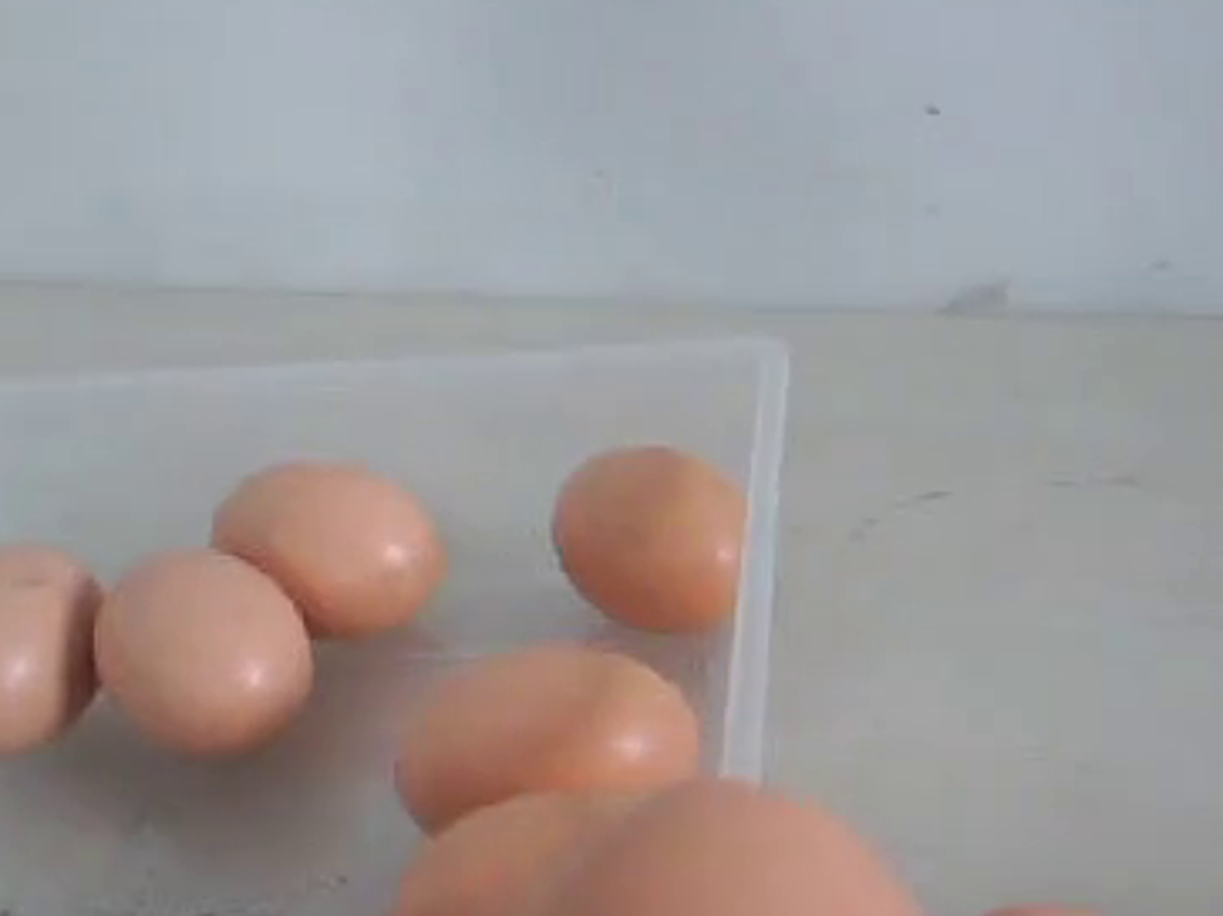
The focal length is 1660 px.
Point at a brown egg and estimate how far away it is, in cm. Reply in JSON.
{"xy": [1, 631], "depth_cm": 35.3}
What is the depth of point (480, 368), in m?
0.40
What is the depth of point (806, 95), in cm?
51.6
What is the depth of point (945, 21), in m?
0.49
